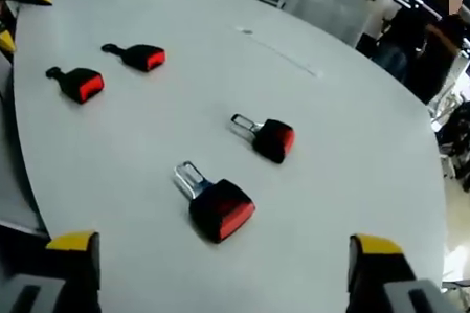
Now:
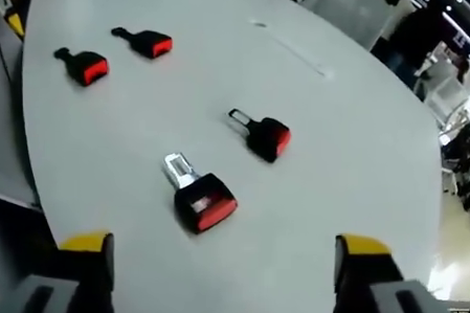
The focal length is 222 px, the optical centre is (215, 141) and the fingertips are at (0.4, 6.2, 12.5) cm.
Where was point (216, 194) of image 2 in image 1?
[233, 200]
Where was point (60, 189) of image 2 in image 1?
[63, 204]
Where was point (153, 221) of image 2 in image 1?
[168, 233]
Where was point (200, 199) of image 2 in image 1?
[217, 207]
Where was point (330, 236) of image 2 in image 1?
[344, 232]
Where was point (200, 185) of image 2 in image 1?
[215, 193]
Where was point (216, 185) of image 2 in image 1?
[231, 191]
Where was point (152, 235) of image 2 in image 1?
[170, 248]
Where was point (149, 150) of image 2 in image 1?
[154, 162]
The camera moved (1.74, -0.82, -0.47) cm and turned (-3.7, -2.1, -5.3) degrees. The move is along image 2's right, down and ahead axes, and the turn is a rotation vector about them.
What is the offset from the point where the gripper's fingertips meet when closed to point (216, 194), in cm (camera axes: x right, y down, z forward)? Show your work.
Same point in image 1: (233, 200)
Lens distortion: small
Corrected for the turn = (233, 200) rotated by (3.7, 2.1, 5.3) degrees = (236, 187)
Parallax in x = 236 - 216 = 20 px
Pixels from centre = 236 - 215 = 21 px
Depth = (focal length * move right - pixels from centre * move ahead) / parallax = (222 * 1.74 - 21 * (-0.47)) / 20 = (386.28 - (-9.87)) / 20 = 396.15 / 20 = 19.8 cm
Right of the camera = (x - centre x) * depth / focal length = (216 - 215) * 19.8 / 222 = 0.1 cm
Down from the camera = (y - centre y) * depth / focal length = (194 - 141) * 19.8 / 222 = 4.7 cm
Offset = (right, down, depth) - fingertips = (0.1, 4.7, 19.8) - (0.4, 6.2, 12.5) = (-0.3, -1.5, 7.3) cm
Would closing now pinch that exact spot? no
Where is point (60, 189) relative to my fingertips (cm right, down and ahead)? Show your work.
Same point in image 1: (63, 204)
Lens distortion: too large to triangulate
Depth ~ 19.1 cm
Right of the camera ~ -16.5 cm
Down from the camera ~ 5.2 cm
Offset = (right, down, depth) - fingertips = (-16.5, 5.2, 19.1) - (0.4, 6.2, 12.5) = (-16.9, -1.0, 6.6) cm
Would closing now pinch that exact spot? no
